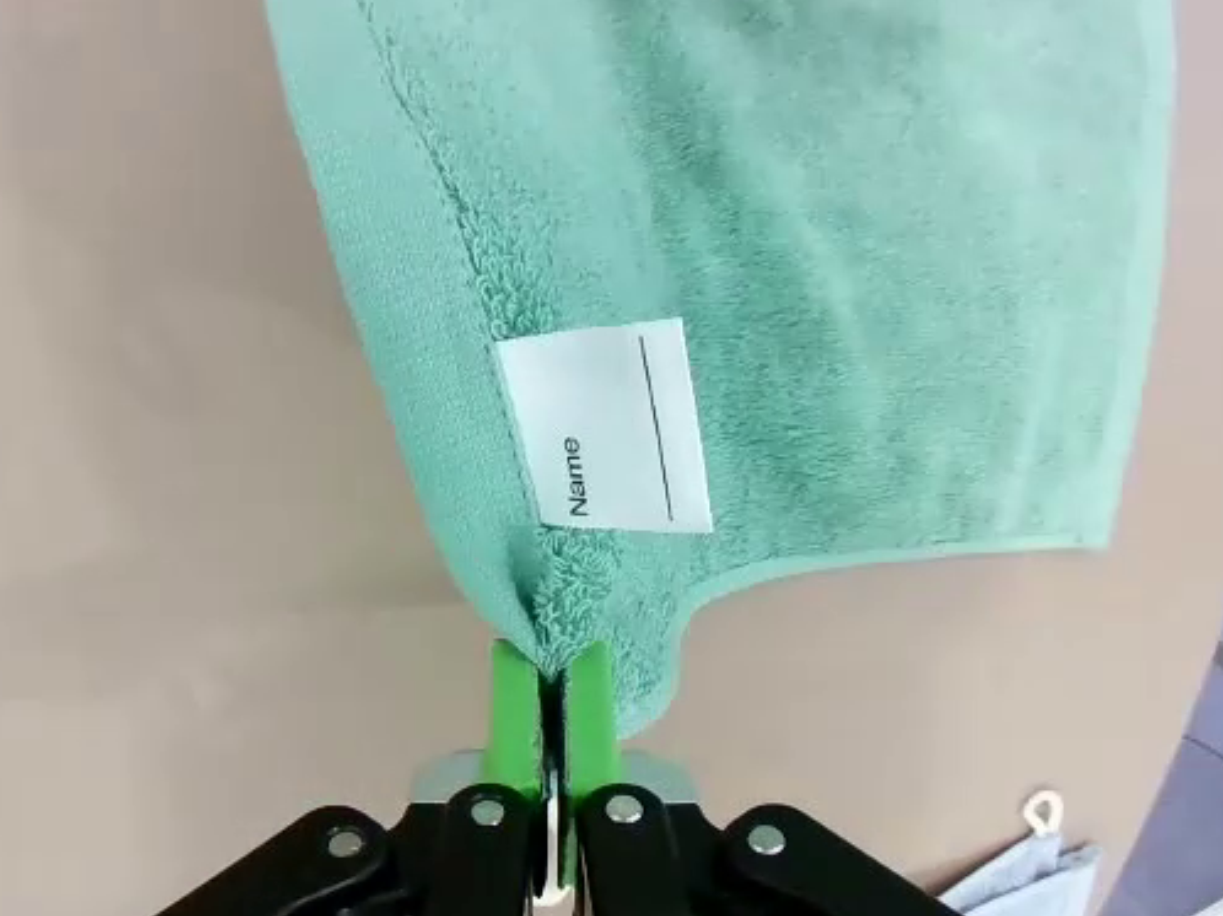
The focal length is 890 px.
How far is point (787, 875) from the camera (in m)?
0.10
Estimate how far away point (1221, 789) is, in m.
1.88
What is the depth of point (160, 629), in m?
0.26
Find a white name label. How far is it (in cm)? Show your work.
Position in the image: (605, 428)
Edges: (521, 447), (696, 422)
Apparent size = √((696 - 521)² + (447 - 422)²) = 177 px
True size ≈ 2.9 cm
Depth = focal length · true size / apparent size = 890 · 2.9 / 177 = 14.6 cm
